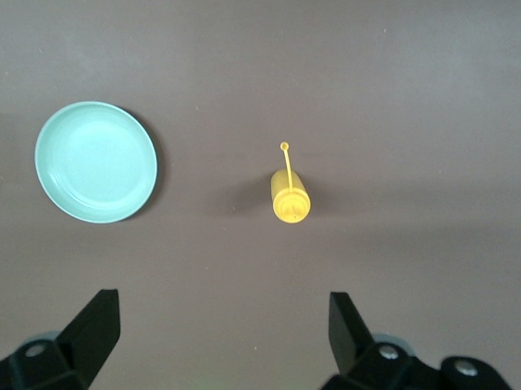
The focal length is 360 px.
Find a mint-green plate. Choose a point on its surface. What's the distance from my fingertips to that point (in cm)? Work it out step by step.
Where the fingertips would meet: at (227, 299), depth ≈ 16.4 cm
Mint-green plate: at (95, 154), depth ≈ 59.2 cm
Ahead = object depth - fingertip depth = 59.2 - 16.4 = 42.8 cm
Right of the fingertips ≈ -24.7 cm
Down from the fingertips ≈ -8.5 cm
Distance = sqrt(ahead^2 + right^2 + down^2) = sqrt(42.8^2 + (-24.7)^2 + (-8.5)^2) = 50.1 cm
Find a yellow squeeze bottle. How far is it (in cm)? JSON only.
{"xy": [291, 200], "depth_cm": 44.7}
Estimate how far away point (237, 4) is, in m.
0.548
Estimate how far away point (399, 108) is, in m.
0.569
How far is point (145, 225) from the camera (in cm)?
61.8
